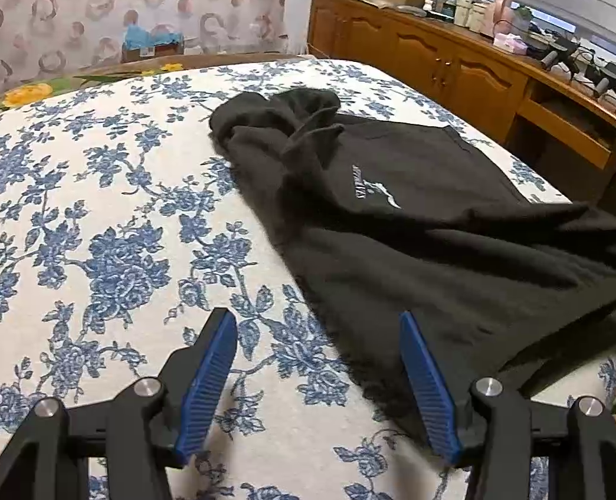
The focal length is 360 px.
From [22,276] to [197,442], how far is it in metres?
0.152

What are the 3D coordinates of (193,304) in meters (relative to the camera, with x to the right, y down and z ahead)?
(-0.052, 0.025, 0.159)

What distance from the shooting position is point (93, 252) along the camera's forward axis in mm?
171

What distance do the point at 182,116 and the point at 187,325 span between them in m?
0.205

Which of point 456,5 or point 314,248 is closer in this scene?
point 314,248

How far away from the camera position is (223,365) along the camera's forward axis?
0.102 metres

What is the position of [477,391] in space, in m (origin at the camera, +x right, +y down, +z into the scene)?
(0.039, 0.034, 0.074)

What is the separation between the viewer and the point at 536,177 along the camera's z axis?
0.292 meters

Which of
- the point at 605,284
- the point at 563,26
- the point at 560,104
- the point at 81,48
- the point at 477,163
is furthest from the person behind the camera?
the point at 81,48

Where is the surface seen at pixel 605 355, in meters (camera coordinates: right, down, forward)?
(0.175, 0.067, 0.155)

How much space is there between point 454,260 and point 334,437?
103 millimetres

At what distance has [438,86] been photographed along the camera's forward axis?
1343 millimetres

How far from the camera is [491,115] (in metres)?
1.166

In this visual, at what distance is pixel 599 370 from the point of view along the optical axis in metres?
0.149

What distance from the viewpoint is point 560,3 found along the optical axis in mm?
1043

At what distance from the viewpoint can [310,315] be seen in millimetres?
164

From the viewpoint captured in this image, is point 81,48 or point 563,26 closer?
point 563,26

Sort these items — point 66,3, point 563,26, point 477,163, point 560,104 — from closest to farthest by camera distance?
1. point 477,163
2. point 560,104
3. point 563,26
4. point 66,3

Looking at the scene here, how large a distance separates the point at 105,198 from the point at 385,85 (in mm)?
344

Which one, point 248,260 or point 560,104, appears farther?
point 560,104

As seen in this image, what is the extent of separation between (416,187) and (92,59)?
2036mm

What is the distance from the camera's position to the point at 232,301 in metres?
0.164

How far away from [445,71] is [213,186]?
1403 mm
